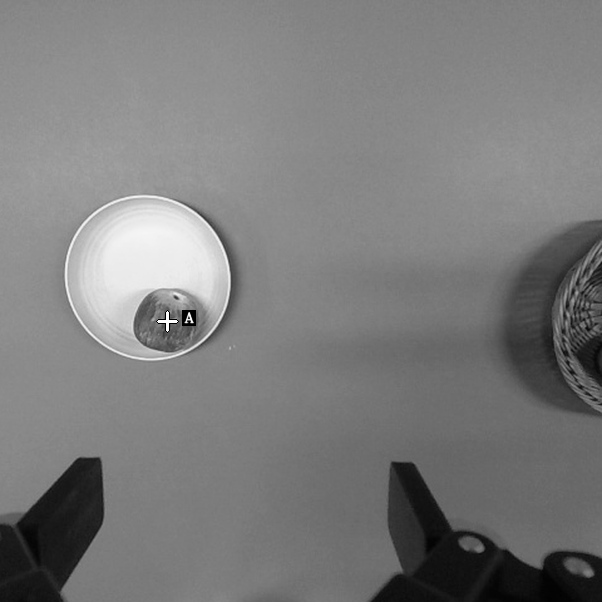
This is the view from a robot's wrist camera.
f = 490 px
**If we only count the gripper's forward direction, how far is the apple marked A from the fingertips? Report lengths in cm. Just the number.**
38.5

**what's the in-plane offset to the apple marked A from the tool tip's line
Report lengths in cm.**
left 11.4, up 1.1

